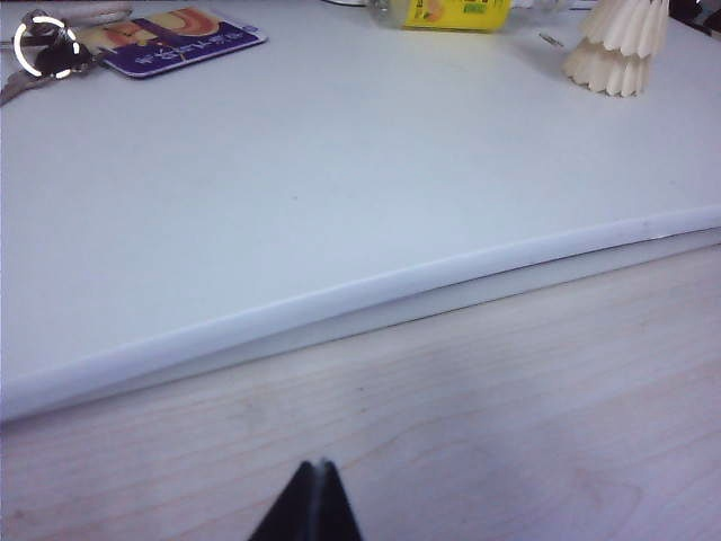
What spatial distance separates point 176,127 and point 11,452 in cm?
16.4

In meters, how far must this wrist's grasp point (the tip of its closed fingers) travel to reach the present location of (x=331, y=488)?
0.008

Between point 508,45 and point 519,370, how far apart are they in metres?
0.283

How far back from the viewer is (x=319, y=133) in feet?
0.924

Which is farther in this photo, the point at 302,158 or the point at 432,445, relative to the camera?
the point at 302,158

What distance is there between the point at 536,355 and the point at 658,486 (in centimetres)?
7.6

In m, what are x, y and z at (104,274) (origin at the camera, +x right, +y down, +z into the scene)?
(-0.098, 0.001, 0.190)

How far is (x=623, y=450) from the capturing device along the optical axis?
23.4 cm

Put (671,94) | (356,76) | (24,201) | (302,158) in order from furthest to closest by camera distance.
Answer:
(671,94) → (356,76) → (302,158) → (24,201)

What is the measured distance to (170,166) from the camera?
9.53 inches

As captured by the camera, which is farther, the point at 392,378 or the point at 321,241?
the point at 392,378

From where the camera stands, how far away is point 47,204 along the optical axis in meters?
0.212

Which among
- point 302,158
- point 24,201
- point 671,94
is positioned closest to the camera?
point 24,201

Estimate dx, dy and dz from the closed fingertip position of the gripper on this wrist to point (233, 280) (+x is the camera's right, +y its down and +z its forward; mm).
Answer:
(-43, -35, 102)

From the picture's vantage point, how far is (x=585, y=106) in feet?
1.153

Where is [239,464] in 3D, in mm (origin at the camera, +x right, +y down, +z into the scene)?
(-52, 77, 205)

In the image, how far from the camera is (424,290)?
22.2 cm

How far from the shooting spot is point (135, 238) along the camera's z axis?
0.205 m

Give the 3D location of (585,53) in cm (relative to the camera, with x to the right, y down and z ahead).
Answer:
(15.3, -15.6, 36.6)

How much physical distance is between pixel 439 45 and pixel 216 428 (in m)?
0.323

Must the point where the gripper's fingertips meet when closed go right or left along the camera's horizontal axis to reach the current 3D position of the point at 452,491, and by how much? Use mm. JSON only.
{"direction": "right", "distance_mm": 43}

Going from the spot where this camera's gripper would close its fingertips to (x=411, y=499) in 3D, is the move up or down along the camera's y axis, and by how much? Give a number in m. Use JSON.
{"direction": "down", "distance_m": 0.053}

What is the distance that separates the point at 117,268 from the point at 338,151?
0.127 metres

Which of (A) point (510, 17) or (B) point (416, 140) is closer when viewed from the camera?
(B) point (416, 140)

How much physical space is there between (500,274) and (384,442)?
0.314 feet

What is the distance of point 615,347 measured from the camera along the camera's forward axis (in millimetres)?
277

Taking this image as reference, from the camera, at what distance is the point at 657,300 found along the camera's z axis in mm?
308
